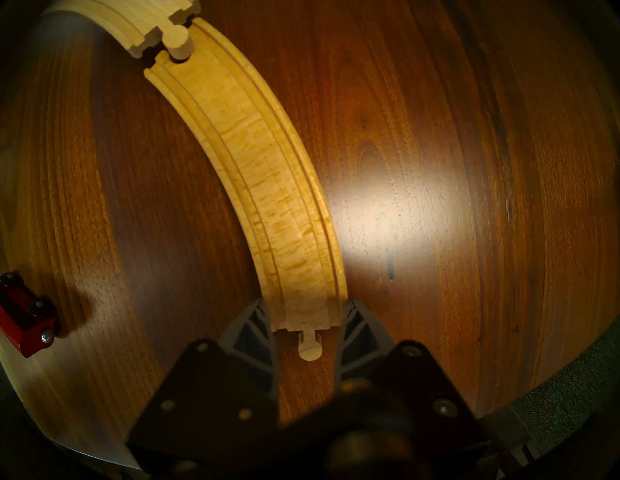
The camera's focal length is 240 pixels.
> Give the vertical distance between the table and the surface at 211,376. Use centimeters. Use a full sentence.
The surface at 211,376 is 5.8 cm above the table.
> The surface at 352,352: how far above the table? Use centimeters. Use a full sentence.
The surface at 352,352 is 4.0 cm above the table.
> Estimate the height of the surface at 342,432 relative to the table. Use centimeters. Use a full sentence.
Measured up from the table, the surface at 342,432 is at 7.6 cm.
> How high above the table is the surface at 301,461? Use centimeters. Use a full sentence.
Relative to the table, the height of the surface at 301,461 is 8.2 cm.
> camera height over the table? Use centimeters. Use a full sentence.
The camera is 11.7 cm above the table.
